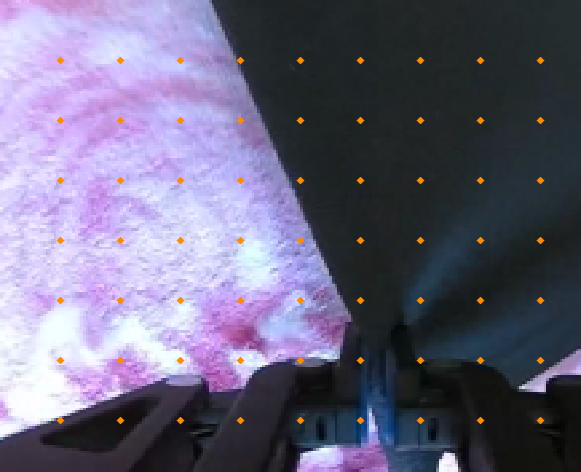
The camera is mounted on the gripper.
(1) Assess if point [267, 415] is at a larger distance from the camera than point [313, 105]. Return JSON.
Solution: {"answer": false}
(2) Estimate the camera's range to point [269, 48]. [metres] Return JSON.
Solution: {"answer_m": 0.188}
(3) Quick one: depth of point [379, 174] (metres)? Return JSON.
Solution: {"answer_m": 0.188}
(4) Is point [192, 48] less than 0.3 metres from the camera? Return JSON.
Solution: {"answer": true}
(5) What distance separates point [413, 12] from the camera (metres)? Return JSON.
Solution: {"answer_m": 0.190}
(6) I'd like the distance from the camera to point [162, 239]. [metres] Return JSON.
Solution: {"answer_m": 0.184}
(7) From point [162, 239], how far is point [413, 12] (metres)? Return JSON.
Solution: {"answer_m": 0.115}
